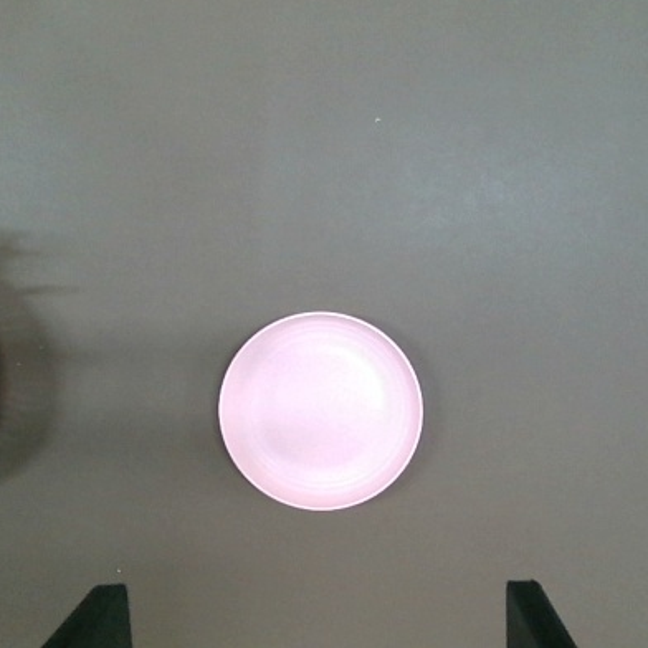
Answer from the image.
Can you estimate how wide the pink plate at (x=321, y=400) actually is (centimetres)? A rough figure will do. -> 20
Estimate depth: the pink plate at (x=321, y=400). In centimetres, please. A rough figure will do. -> 64
